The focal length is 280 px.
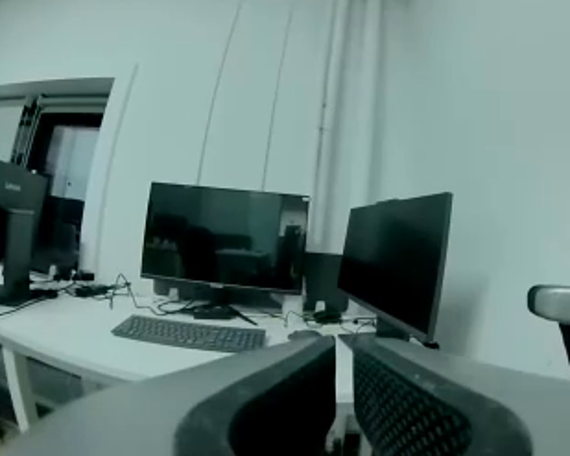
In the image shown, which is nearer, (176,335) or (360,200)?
(176,335)

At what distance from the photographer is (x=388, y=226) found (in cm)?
74.2

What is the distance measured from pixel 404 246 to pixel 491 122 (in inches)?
19.19

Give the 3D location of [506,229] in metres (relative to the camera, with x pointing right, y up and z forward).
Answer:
(0.578, -0.014, 0.591)

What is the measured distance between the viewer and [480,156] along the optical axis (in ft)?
2.308

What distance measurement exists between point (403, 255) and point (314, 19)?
54.88 inches

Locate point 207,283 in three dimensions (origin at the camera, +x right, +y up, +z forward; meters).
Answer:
(-0.284, -0.202, 1.024)

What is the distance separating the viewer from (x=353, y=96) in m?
1.255

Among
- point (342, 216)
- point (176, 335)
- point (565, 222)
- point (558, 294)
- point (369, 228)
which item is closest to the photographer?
point (558, 294)

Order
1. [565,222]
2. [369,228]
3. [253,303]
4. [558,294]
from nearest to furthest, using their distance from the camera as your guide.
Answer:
[558,294] < [565,222] < [369,228] < [253,303]

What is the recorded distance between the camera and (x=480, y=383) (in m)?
0.060

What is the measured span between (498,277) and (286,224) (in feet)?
2.312

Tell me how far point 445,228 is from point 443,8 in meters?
1.125

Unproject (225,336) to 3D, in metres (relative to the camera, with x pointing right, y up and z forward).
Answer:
(-0.172, -0.307, 0.779)

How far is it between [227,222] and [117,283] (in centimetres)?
68.5

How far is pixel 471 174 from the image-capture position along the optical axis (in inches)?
29.32

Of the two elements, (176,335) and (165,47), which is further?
(165,47)

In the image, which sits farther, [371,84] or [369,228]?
[371,84]

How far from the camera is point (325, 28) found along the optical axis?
3.962ft

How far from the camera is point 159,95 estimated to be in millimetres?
1299

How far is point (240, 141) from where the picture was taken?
1278mm

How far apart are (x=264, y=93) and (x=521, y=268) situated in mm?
1277

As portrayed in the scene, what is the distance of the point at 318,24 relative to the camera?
129.6 cm
